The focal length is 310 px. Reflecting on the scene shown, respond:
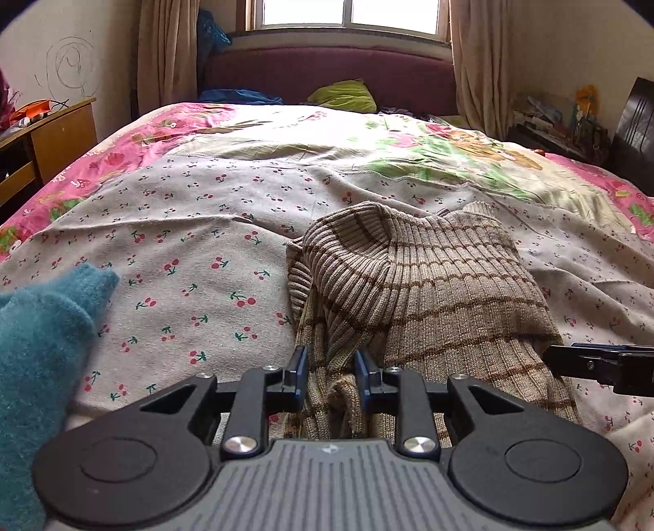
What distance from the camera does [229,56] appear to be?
1.55 meters

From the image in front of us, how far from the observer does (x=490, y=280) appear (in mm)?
193

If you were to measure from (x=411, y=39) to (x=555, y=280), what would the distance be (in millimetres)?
2097

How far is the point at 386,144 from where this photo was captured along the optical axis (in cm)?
61.5

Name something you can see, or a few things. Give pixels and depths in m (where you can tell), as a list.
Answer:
- maroon headboard (327, 70): 1.592 m
- green pillow (343, 95): 1.535 m
- cherry-print bedsheet (196, 253): 0.249 m
- fuzzy teal garment (41, 347)

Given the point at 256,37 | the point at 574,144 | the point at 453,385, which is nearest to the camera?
the point at 453,385

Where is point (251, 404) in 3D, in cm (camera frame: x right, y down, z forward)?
(-2.1, 3.3, 7.6)

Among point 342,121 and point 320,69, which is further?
point 320,69

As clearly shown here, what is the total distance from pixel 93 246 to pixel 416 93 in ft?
6.52

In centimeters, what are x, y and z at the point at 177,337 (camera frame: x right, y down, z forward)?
(-10.4, 3.7, 18.9)

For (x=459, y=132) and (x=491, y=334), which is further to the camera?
(x=459, y=132)

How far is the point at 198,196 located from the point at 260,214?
91mm

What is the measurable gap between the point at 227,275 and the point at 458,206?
0.31 m

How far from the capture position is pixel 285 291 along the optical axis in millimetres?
234

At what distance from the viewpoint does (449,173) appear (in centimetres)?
43.1

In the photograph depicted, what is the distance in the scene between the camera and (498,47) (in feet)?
4.02

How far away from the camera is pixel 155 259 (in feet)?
0.80

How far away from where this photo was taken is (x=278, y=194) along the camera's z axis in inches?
13.44
